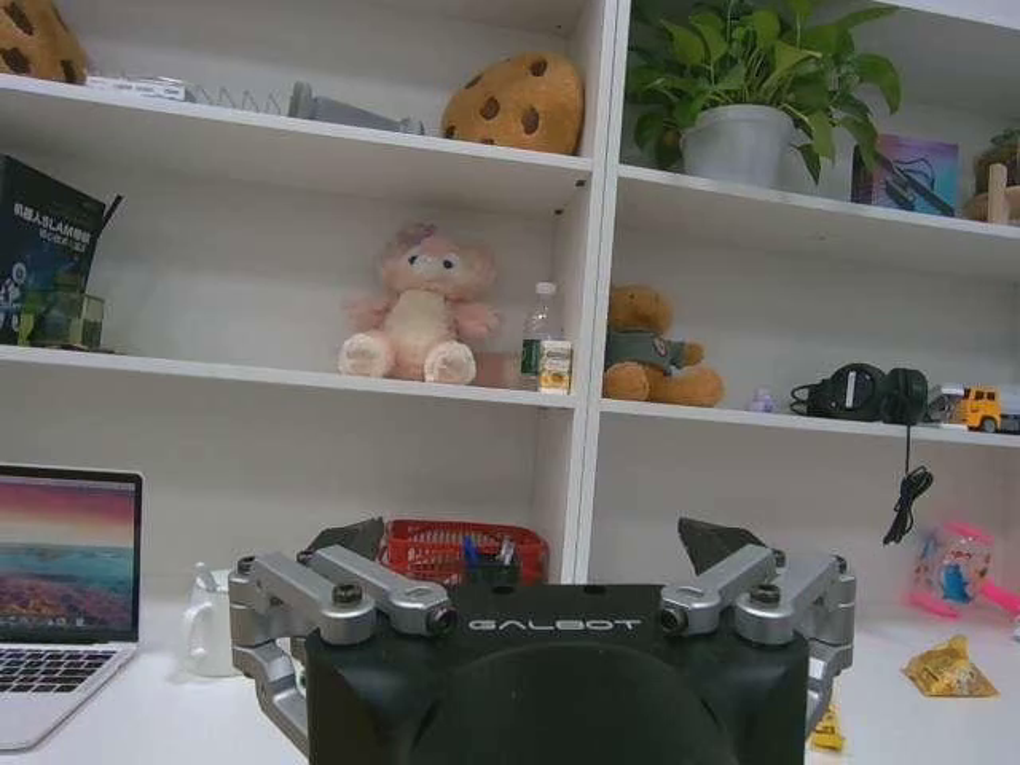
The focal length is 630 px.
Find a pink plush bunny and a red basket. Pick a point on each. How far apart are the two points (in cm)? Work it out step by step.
Pink plush bunny: at (411, 330), depth ≈ 95.0 cm
Red basket: at (423, 549), depth ≈ 90.1 cm
Offset in the image plane ≈ 32.1 cm
Depth offset = 95.0 - 90.1 = 4.9 cm
Distance = sqrt(offset in the image plane^2 + depth offset^2) = sqrt(32.1^2 + 4.9^2) = 32.5 cm
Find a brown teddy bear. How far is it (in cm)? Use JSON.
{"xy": [646, 362], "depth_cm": 101.5}
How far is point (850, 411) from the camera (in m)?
1.003
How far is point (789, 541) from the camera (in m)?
1.190
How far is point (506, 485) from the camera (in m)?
1.109
